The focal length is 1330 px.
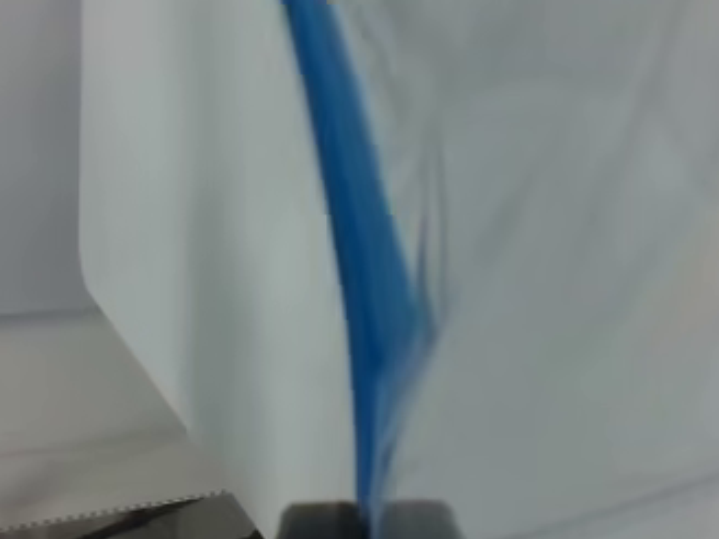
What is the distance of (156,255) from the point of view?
70.3cm

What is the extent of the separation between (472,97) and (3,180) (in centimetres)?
52.7

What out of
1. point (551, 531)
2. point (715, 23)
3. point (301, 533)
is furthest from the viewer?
point (551, 531)

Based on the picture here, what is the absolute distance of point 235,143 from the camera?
1.918 feet

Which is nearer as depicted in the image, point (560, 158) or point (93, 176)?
point (560, 158)

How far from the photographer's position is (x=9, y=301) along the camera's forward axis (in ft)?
2.968

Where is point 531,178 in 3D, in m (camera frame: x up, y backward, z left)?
(0.026, -0.384, -0.049)

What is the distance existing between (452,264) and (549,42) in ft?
0.275

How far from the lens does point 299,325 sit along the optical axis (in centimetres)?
54.2

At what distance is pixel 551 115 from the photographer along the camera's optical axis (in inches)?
14.69

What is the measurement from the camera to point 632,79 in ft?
1.122

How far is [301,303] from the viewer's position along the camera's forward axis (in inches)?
21.24

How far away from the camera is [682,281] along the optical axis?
33.3 cm

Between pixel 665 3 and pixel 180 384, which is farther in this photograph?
pixel 180 384

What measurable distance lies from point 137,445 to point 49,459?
9.4cm

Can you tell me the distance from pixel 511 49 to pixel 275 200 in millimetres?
186

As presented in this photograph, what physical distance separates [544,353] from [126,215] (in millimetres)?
407

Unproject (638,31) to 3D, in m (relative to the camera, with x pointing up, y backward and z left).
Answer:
(0.060, -0.337, -0.070)

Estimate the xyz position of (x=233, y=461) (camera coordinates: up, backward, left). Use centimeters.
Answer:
(-9.0, -62.9, 5.9)

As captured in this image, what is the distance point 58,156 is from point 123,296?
0.145 metres

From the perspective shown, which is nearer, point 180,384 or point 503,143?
point 503,143

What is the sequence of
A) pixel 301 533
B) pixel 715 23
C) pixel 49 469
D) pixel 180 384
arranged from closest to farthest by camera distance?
pixel 301 533 → pixel 715 23 → pixel 180 384 → pixel 49 469

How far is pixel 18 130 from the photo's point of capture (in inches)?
33.36
